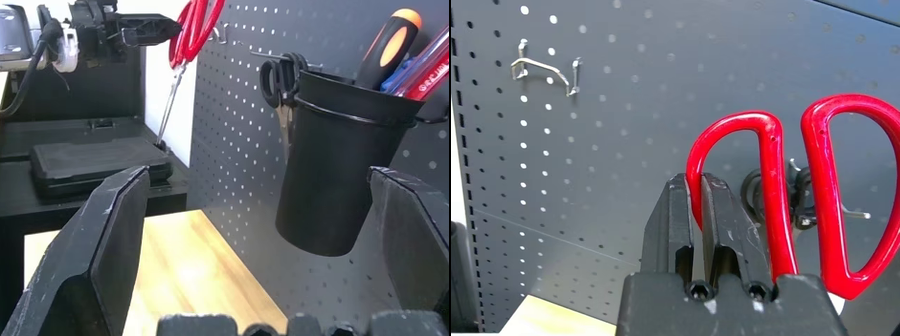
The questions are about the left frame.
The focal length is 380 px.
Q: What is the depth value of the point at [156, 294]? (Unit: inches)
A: 19.1 inches
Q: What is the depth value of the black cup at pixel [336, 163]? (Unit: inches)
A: 9.5 inches
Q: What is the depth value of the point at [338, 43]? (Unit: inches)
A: 14.0 inches
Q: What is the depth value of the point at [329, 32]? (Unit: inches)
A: 14.4 inches
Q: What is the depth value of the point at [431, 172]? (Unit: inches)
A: 11.1 inches
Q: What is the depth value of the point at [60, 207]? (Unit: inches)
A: 33.8 inches
